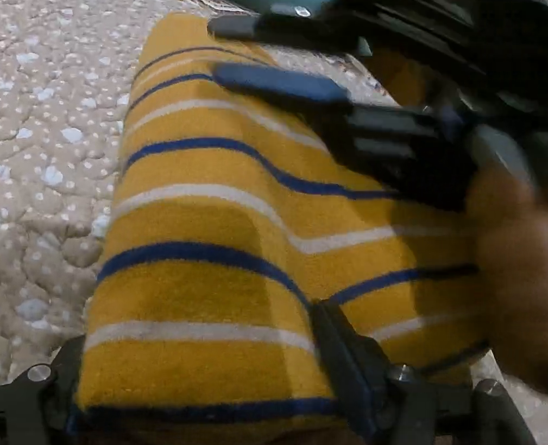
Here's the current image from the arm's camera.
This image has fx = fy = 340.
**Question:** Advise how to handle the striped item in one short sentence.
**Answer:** Pinch a fold of the soft fabric gently and lift slowly so it doesn't snag or stretch.

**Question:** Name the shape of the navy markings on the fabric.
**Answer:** Long, thin, curving bands

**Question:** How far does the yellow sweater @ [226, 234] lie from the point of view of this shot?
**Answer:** About 8.6 cm

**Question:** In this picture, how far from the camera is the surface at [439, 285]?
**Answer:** About 12.9 cm

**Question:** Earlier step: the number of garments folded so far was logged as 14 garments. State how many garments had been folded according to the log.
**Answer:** 14 garments

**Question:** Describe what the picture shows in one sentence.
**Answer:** A dark gripper is close to a mustard-yellow cloth with navy and pale stripes, lying on a pale, patterned quilted surface, with part of a hand blurred at the right.

